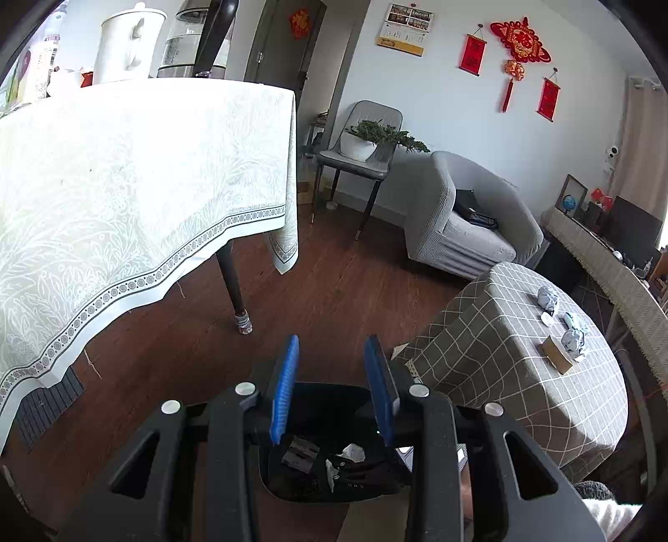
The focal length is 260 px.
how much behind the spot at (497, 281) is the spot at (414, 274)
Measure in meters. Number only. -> 0.97
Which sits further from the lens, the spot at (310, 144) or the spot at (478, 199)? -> spot at (310, 144)
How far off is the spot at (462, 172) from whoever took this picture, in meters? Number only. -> 1.41
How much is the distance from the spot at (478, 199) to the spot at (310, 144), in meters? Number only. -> 2.46
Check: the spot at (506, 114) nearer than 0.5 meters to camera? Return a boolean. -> False
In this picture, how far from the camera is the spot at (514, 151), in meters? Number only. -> 1.29
